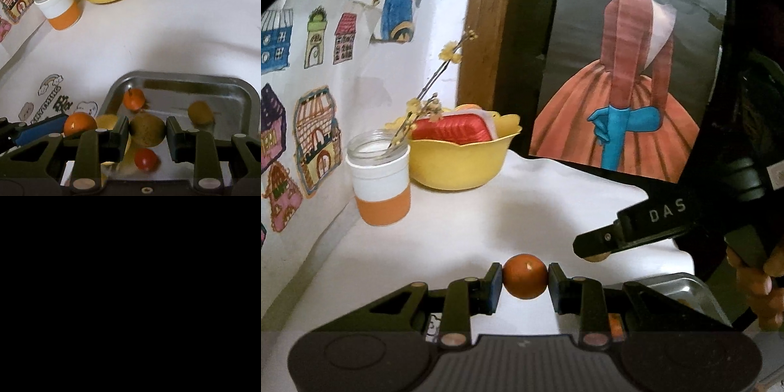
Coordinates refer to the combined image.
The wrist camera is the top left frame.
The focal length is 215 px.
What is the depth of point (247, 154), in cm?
7.1
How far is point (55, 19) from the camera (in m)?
0.441
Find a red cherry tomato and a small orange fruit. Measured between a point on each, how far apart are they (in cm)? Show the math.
Red cherry tomato: at (145, 160), depth ≈ 22.4 cm
Small orange fruit: at (134, 98), depth ≈ 27.8 cm
Offset across the image ≈ 6.4 cm
Depth offset = 27.8 − 22.4 = 5.4 cm
Distance = √(offset across the image² + depth offset²) = √(6.4² + 5.4²) = 8.4 cm
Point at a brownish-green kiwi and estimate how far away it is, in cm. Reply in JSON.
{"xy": [147, 129], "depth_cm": 13.0}
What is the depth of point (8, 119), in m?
0.346
